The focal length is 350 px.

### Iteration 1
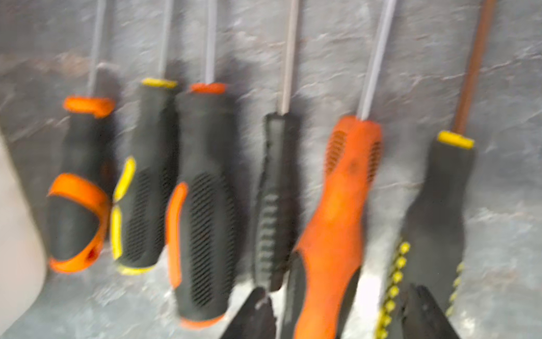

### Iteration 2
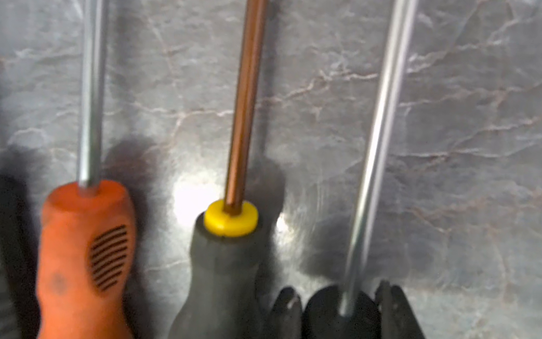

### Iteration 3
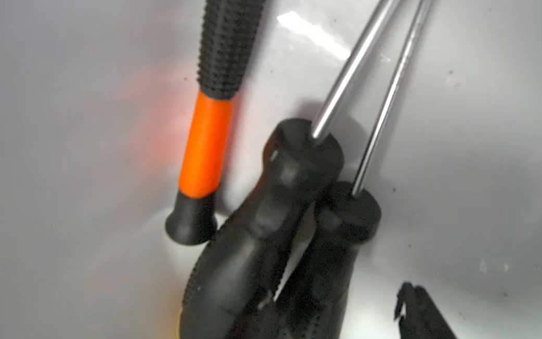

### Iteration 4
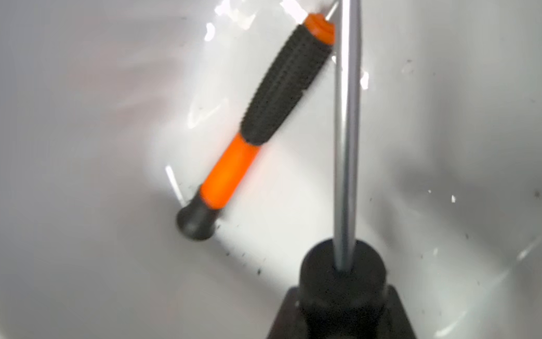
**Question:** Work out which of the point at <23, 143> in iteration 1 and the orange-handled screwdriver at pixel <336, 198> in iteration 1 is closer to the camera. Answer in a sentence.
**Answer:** The orange-handled screwdriver at pixel <336, 198> in iteration 1 is closest.

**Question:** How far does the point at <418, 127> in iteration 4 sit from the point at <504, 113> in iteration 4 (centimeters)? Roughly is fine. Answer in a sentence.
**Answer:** They're about 3 centimetres apart.


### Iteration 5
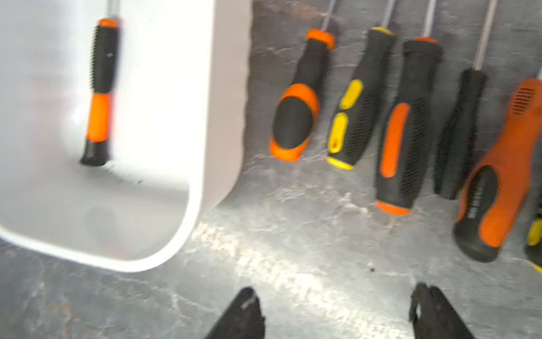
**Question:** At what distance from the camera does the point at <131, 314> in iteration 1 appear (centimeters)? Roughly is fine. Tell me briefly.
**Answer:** Depth: 22 centimetres.

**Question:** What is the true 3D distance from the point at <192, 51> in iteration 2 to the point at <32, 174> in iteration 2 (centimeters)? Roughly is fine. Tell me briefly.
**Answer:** Straight line: 6 centimetres.

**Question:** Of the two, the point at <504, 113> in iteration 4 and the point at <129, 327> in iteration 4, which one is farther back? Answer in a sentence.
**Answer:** The point at <129, 327> in iteration 4 lies farther out.

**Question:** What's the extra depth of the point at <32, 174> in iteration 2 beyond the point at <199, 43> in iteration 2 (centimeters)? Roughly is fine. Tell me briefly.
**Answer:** About 3 centimetres.

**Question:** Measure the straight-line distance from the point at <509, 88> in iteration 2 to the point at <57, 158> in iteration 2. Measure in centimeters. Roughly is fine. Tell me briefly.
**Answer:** Roughly 13 centimetres in a straight line.

